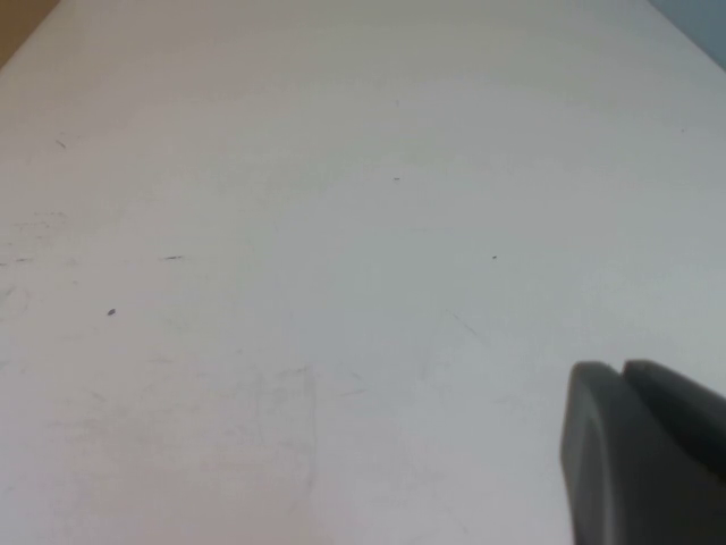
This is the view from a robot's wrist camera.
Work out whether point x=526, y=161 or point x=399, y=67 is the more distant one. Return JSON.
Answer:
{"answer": "point x=399, y=67"}
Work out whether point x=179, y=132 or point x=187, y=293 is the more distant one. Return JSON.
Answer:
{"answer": "point x=179, y=132"}
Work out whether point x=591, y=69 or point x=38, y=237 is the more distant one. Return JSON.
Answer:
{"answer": "point x=591, y=69"}
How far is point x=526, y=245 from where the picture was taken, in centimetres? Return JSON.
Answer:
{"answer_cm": 37.2}
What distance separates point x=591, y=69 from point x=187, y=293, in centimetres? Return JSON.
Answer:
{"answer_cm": 36.5}
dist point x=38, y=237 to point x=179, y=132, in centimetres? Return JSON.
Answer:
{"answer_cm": 12.7}
